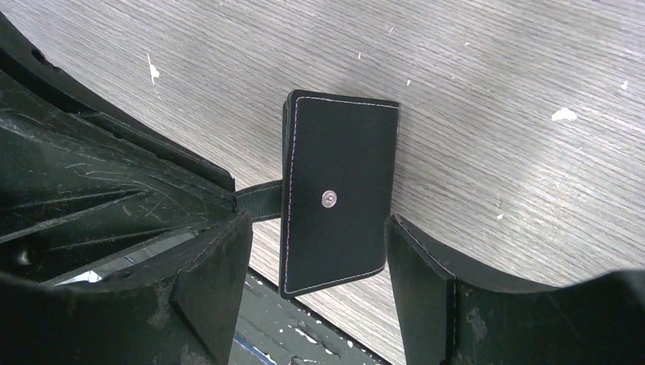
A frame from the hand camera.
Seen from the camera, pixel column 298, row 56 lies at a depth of 9 in.
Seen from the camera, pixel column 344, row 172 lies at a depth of 7 in.
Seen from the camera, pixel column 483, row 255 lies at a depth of 8 in.
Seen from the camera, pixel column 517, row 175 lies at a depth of 7 in.
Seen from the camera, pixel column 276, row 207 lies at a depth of 6 in.
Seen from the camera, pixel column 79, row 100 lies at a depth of 4 in.
